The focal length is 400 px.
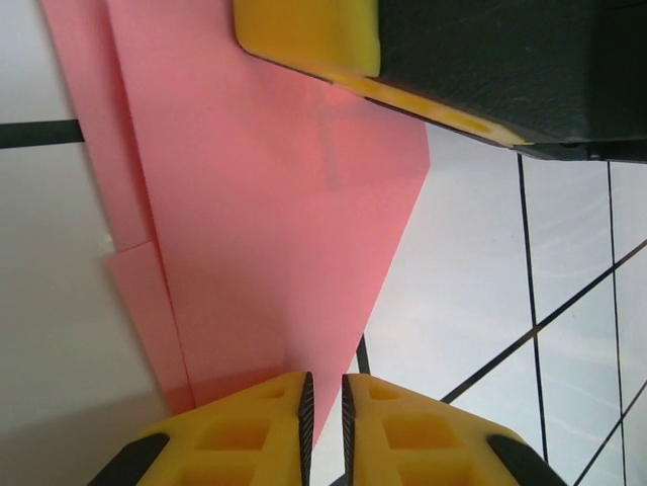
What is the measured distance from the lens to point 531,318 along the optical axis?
0.572 ft

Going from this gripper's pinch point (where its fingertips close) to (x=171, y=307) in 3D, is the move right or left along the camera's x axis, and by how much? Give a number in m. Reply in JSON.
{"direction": "left", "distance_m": 0.032}

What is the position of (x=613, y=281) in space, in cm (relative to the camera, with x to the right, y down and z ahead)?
(17.3, 2.2, 23.5)

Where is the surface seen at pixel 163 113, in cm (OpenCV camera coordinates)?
(-3.2, -2.6, 7.9)

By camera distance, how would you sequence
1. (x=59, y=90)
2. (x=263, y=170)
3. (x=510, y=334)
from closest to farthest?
(x=59, y=90), (x=263, y=170), (x=510, y=334)

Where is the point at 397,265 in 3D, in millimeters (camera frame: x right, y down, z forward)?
(23, 6, 122)

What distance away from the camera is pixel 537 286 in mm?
177

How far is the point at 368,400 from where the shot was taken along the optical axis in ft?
0.247

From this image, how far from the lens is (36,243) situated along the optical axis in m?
0.068

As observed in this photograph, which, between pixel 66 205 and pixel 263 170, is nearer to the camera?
pixel 66 205

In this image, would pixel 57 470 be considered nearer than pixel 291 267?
Yes

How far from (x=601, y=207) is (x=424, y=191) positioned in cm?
15.2

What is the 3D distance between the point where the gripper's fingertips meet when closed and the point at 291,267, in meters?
0.030

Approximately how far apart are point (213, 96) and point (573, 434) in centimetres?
23.8

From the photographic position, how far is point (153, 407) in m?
0.080

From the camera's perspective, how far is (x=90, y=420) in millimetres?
74

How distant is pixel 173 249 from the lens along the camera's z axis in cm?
8.1

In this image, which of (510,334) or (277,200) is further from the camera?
(510,334)

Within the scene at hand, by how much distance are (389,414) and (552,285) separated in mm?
151

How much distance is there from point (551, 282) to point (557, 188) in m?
0.044

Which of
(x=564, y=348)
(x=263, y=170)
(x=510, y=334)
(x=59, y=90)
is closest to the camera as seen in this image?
(x=59, y=90)

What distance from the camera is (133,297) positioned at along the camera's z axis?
0.254 feet

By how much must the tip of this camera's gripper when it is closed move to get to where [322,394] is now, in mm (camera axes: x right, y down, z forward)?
(-1, 5, 13)

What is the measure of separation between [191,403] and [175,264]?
0.030 meters

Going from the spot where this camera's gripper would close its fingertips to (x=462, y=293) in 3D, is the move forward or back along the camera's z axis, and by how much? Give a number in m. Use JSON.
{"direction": "forward", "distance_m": 0.049}

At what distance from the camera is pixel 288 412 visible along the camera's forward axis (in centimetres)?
7.1

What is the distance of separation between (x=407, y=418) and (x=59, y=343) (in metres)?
0.063
